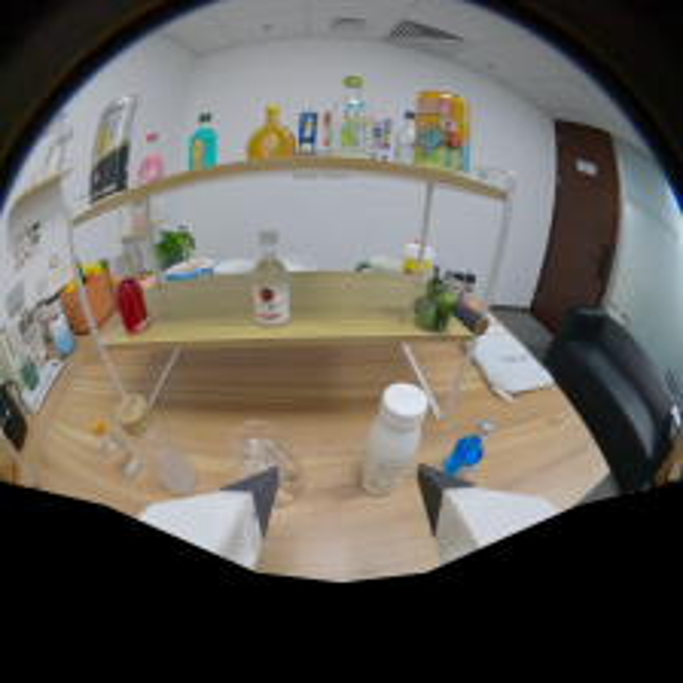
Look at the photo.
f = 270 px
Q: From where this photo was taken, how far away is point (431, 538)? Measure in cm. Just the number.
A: 22.9
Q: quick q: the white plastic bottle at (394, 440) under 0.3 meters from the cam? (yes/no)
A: yes
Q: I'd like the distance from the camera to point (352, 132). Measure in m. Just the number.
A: 0.172
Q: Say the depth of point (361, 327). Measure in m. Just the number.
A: 0.285
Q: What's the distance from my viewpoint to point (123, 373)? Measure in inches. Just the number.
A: 16.2
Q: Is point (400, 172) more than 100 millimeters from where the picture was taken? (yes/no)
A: yes
